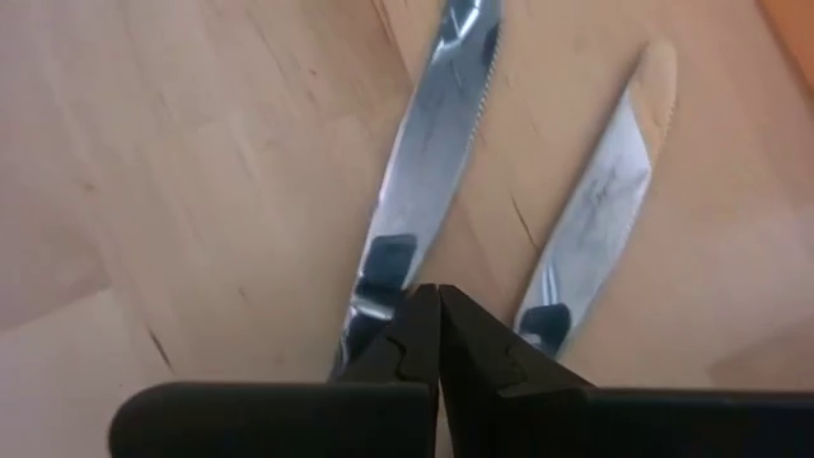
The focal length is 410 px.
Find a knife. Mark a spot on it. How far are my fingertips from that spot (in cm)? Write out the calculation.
Where the fingertips would meet: at (443, 301), depth ≈ 10.9 cm
Knife: at (586, 243), depth ≈ 10.8 cm
Forward = object depth − fingertip depth = 10.8 − 10.9 = -0.1 cm
Right of the fingertips ≈ 3.8 cm
Down from the fingertips ≈ -1.5 cm
Straight-line distance = √(forward² + right² + down²) = √((-0.1)² + 3.8² + (-1.5)²) = 4.1 cm
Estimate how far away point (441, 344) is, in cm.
8.5
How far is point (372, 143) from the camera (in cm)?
10.8
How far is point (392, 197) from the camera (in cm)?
10.6
